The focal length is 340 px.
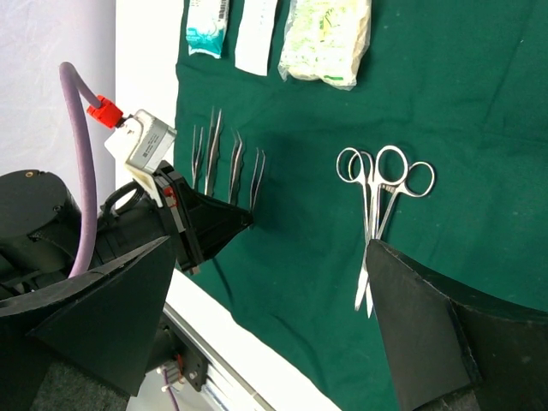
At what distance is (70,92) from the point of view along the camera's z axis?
0.708 feet

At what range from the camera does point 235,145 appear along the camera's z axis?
0.41 m

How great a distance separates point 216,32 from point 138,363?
0.37 m

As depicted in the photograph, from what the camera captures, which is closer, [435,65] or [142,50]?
[435,65]

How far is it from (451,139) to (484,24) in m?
0.08

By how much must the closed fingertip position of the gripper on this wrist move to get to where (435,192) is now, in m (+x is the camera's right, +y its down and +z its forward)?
(0.125, -0.027, 0.110)

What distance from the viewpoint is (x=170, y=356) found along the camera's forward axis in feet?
1.88

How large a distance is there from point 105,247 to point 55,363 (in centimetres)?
23.1

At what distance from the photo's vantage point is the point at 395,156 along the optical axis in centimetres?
27.7

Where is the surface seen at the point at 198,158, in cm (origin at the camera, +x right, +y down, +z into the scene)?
(-11.2, -6.1, 45.8)

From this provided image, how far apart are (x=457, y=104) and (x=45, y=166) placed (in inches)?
26.57

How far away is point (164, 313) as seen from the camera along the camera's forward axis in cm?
59.3

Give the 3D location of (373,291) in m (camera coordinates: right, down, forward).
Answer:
(0.038, 0.036, 0.139)

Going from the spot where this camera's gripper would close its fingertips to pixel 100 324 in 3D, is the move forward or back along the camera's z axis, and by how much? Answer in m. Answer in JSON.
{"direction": "back", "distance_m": 0.058}

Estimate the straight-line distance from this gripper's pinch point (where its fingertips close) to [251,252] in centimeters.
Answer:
27.2

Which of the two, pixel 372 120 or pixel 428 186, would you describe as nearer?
pixel 428 186

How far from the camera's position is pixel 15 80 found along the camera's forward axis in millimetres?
545

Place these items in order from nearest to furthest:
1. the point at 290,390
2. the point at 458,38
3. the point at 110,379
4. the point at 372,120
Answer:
the point at 110,379
the point at 458,38
the point at 372,120
the point at 290,390

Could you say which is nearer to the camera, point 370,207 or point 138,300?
point 138,300

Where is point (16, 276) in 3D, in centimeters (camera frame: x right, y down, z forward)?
(-19.0, 5.2, 24.0)

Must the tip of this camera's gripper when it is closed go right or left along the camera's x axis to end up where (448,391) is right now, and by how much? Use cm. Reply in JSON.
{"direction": "right", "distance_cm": 4.4}

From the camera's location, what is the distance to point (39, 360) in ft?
0.23

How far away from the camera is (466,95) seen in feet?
0.77

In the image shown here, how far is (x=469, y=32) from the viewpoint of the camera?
0.23 metres

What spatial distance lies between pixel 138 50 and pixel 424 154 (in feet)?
1.60

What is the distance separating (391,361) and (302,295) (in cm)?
25.9

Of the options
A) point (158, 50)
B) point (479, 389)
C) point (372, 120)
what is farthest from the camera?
point (158, 50)
